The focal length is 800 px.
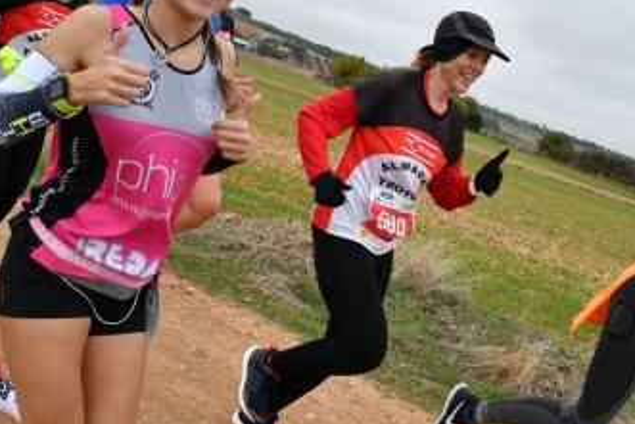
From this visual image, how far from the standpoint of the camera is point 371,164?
14.3 ft

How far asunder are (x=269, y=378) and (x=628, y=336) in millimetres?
1958

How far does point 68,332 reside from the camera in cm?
256

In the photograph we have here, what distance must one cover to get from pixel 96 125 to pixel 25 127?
0.21 m

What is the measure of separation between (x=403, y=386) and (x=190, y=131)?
406 cm

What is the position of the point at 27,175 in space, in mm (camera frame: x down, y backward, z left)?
(-243, -5551, 1954)

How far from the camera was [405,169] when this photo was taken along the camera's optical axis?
14.3 ft

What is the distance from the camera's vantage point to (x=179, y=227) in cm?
328

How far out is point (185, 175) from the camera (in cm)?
272

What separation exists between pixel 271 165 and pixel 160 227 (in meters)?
18.6

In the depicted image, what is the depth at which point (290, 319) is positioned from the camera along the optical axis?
704 centimetres

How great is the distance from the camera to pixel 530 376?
22.6ft

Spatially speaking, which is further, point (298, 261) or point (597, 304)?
point (298, 261)

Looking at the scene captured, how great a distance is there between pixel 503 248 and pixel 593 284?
2.68 metres

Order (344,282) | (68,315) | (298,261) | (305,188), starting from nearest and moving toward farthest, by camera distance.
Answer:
(68,315), (344,282), (298,261), (305,188)

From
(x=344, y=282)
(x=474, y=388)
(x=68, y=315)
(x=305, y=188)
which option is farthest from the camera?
(x=305, y=188)

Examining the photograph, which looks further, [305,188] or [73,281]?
[305,188]

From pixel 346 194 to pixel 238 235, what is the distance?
456 centimetres

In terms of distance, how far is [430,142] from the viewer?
4.44m

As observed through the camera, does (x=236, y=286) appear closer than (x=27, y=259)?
No

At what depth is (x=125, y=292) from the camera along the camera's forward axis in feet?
8.72

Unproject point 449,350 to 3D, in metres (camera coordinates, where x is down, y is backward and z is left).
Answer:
(1.31, -7.55, -1.26)

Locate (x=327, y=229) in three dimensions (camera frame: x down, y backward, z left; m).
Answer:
(0.09, -4.33, -0.05)
